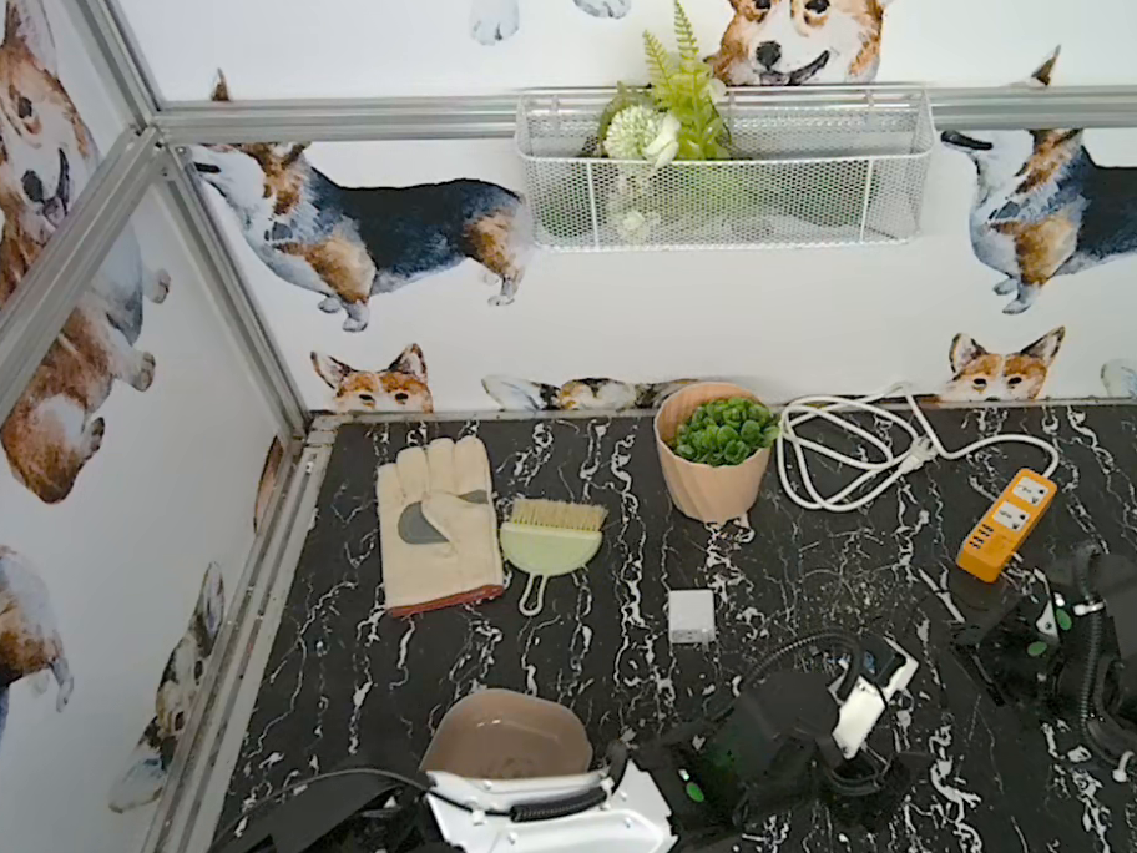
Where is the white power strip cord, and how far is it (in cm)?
(834, 454), 115.1 cm
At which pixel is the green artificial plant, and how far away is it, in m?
(723, 429), 1.027 m
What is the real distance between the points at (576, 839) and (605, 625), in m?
0.499
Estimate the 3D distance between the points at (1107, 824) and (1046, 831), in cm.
5.9
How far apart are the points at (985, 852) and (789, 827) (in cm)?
18.3
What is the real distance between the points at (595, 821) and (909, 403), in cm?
77.4
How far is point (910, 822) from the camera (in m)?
0.891
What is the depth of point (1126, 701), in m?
0.618
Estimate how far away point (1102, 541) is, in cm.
110.3
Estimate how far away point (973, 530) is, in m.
1.081
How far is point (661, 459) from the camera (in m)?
1.074
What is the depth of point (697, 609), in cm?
102.9
